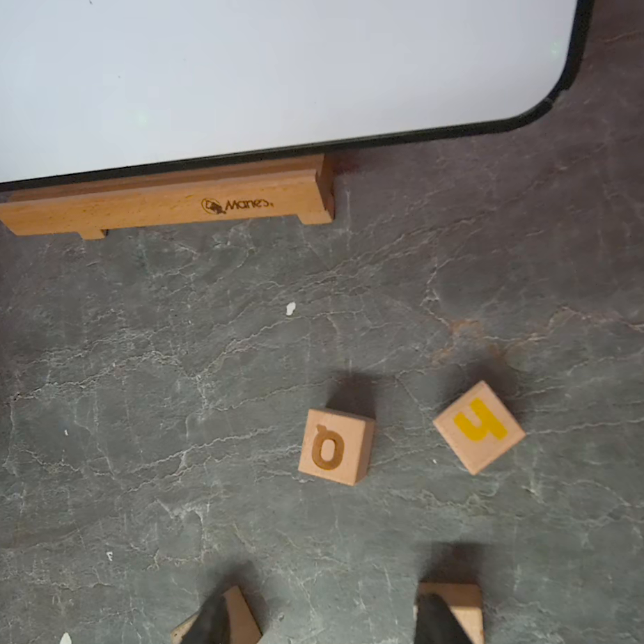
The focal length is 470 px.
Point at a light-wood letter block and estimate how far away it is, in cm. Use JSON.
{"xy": [476, 427], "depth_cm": 21.1}
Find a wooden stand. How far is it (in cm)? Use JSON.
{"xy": [286, 186], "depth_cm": 21.6}
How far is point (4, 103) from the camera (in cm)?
22.7
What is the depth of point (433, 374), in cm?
24.7
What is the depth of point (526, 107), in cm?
19.0
